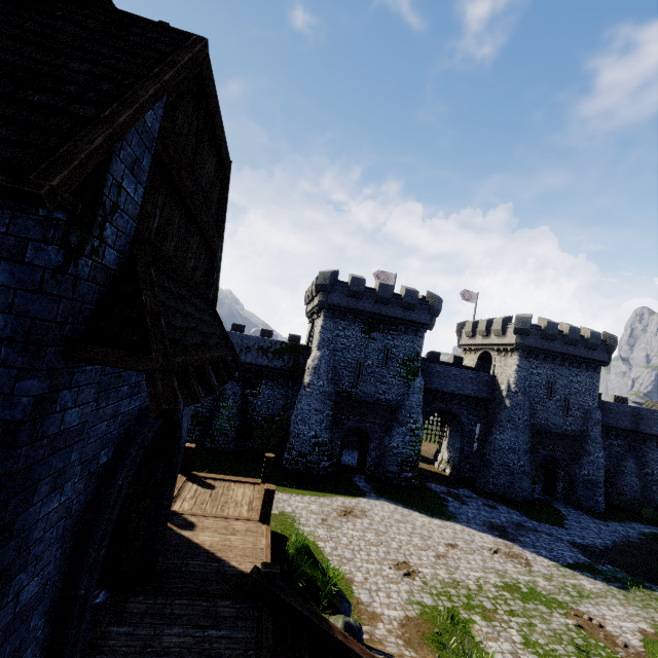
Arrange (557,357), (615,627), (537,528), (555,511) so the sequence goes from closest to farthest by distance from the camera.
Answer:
(615,627) → (537,528) → (555,511) → (557,357)

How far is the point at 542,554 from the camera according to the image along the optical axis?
772 inches

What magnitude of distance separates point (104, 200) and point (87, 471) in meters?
2.83

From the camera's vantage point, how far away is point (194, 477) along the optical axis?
1230 cm

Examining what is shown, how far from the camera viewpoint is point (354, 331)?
29.5m

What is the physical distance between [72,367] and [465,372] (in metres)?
35.7

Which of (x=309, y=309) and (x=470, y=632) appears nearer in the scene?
(x=470, y=632)

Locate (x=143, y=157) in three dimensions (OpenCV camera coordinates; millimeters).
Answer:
(-1876, -1731, 3326)

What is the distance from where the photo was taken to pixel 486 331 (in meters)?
36.7

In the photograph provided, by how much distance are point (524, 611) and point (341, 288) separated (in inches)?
897

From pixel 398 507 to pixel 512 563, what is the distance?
23.8 ft

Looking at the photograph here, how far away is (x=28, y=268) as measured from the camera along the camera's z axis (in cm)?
239

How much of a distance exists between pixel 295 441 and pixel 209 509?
17671 mm

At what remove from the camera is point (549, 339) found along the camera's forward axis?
106 ft

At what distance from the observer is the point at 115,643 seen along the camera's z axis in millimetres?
5324

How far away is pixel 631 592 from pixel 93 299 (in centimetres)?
2691

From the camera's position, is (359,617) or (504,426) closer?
(359,617)

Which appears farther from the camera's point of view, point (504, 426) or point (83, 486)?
point (504, 426)

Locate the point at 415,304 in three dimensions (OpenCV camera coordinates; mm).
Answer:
(7827, -2177, 29641)

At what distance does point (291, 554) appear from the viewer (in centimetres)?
973

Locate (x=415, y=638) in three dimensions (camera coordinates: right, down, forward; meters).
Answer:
(3.05, 10.88, 11.55)

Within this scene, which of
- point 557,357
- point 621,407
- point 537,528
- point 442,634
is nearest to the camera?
point 442,634

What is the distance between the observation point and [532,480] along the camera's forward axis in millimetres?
31812
